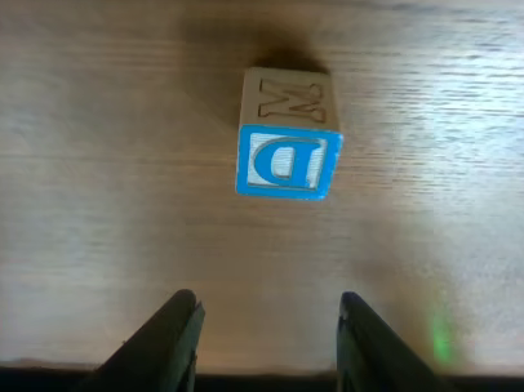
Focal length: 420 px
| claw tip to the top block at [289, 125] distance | 0.051 m |
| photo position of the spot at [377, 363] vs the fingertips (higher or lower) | lower |
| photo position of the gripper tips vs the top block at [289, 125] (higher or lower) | lower |
